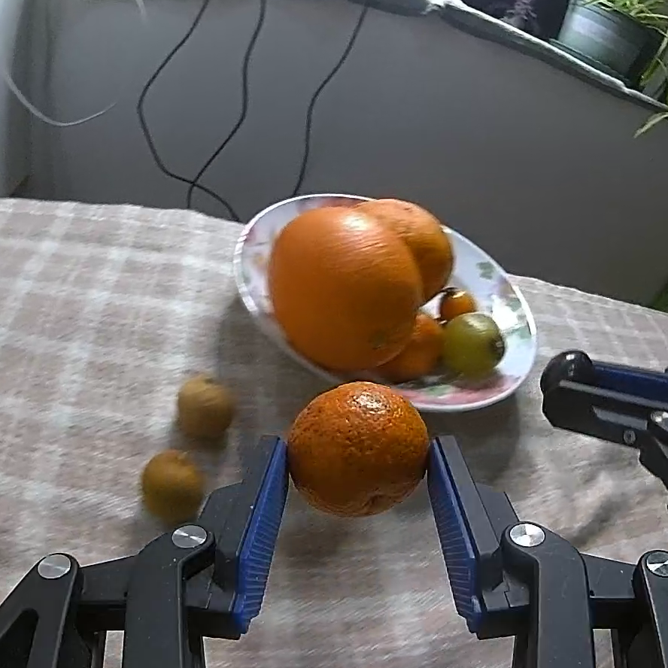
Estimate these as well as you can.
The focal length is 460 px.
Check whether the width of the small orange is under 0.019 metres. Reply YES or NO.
NO.

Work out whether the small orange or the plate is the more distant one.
The plate.

